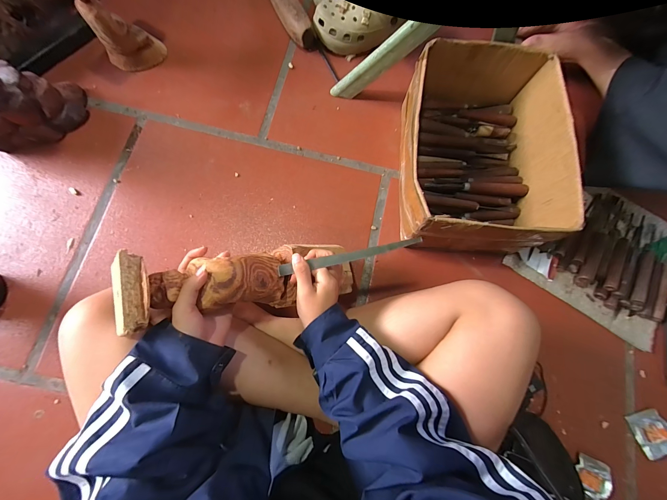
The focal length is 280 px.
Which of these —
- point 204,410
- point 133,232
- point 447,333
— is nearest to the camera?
point 204,410

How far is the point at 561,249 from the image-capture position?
0.545 meters

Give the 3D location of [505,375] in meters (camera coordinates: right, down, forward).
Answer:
(0.199, 0.145, 0.324)

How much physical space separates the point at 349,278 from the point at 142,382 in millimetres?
292

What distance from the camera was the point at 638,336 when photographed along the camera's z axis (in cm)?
54.4

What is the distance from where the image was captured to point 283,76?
0.625m

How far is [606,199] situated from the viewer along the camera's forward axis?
0.583m

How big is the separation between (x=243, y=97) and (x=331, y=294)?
50.0 cm

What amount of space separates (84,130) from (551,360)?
3.332ft

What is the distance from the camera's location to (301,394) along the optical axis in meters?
0.393

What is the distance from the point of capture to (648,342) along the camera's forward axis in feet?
1.772

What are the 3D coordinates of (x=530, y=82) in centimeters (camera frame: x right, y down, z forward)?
(37.6, -31.9, 53.5)

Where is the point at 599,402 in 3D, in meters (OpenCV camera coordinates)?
(0.479, 0.274, 0.504)

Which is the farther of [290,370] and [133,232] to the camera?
[133,232]

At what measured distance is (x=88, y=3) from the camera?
0.505 meters

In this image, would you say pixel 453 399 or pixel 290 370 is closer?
pixel 453 399

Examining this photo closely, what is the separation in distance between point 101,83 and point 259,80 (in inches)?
13.03

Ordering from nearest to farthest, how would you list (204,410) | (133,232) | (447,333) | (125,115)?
(204,410) → (447,333) → (133,232) → (125,115)

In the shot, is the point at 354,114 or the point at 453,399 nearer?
the point at 453,399

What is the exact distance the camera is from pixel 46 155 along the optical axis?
0.547m

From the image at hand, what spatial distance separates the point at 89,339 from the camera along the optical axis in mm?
308

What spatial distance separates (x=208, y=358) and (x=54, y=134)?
0.579 meters

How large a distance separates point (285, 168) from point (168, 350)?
392 mm
